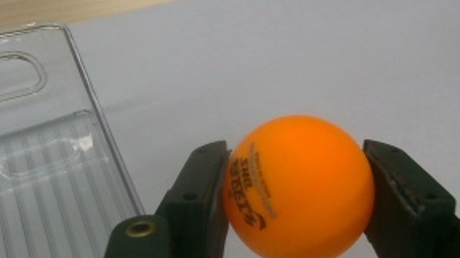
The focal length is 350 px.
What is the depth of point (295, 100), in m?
0.29
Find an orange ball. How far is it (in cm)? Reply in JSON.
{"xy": [297, 181], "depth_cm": 6.8}
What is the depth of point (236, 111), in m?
0.27
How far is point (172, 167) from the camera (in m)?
0.24
